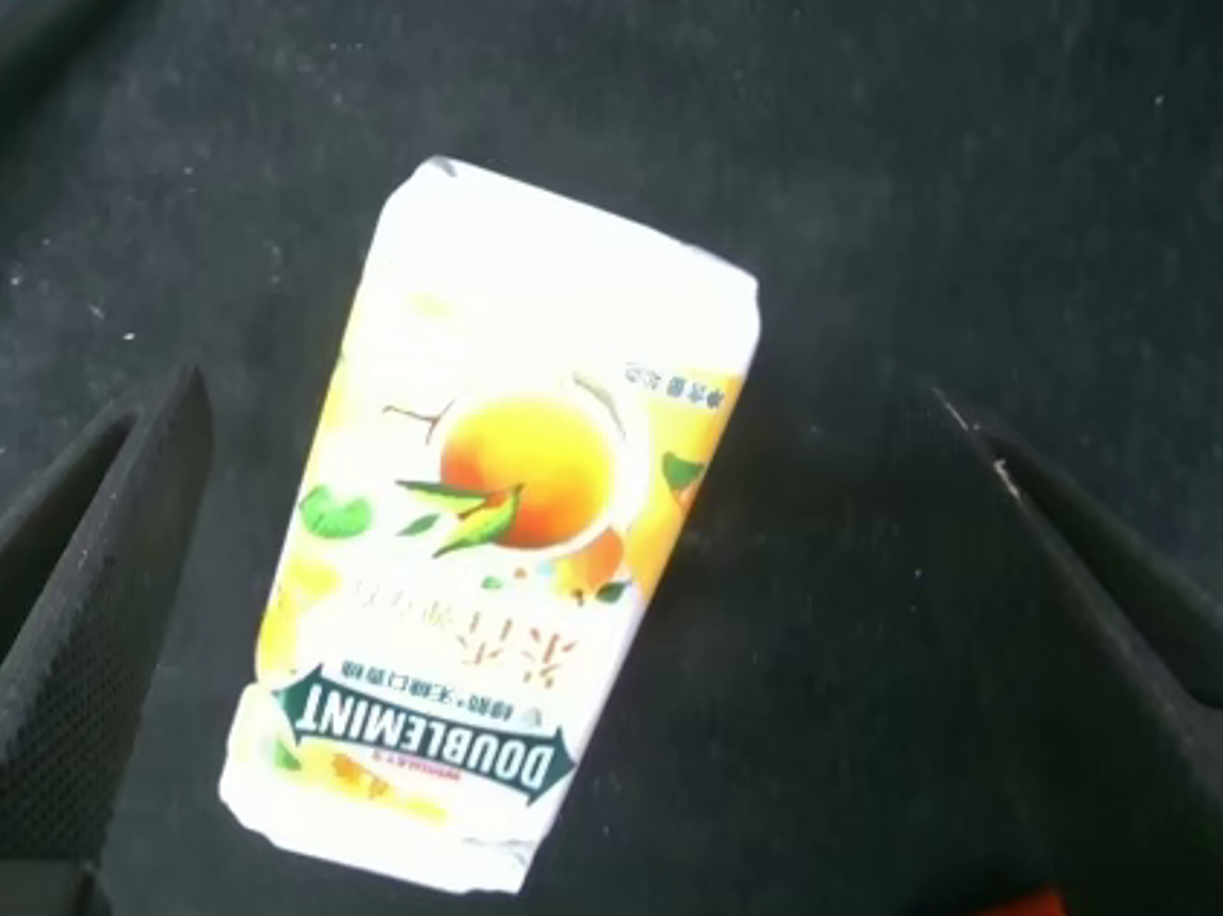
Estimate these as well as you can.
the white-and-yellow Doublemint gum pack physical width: 40 millimetres
